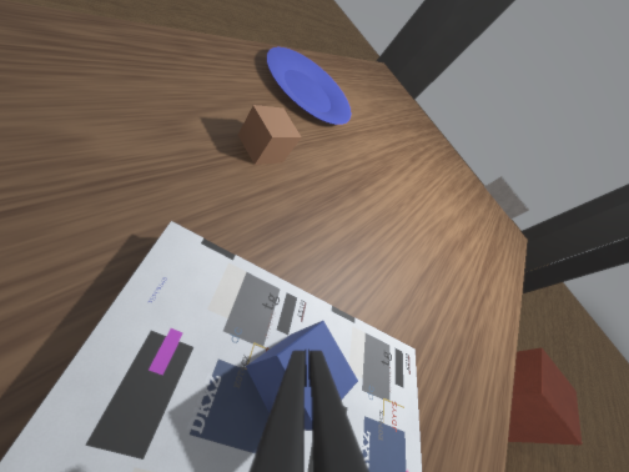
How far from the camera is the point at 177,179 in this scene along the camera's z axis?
0.777 feet

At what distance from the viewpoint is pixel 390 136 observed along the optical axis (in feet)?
1.854

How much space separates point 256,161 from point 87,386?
232mm

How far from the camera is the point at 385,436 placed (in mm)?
213

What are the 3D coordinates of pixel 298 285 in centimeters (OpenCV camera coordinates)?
(-1.5, 4.5, 25.9)

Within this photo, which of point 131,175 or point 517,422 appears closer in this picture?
point 131,175

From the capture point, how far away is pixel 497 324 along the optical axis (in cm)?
44.8

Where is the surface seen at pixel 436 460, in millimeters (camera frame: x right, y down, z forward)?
(109, 201, 256)

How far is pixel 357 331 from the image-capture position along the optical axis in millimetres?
247

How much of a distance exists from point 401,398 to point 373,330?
5.8cm

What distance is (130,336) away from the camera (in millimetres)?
149

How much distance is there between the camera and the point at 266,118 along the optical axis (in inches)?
11.13

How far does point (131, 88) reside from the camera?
0.254 metres

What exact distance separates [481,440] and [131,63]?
525 mm

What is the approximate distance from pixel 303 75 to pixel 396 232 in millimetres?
300

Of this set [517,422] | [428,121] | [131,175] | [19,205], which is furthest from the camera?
[517,422]

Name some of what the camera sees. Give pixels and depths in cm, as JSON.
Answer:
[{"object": "book", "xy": [191, 410], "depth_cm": 15.0}, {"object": "plate", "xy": [308, 85], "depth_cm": 45.9}, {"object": "cube", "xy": [275, 365], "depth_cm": 15.2}]

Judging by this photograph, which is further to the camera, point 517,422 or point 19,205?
point 517,422
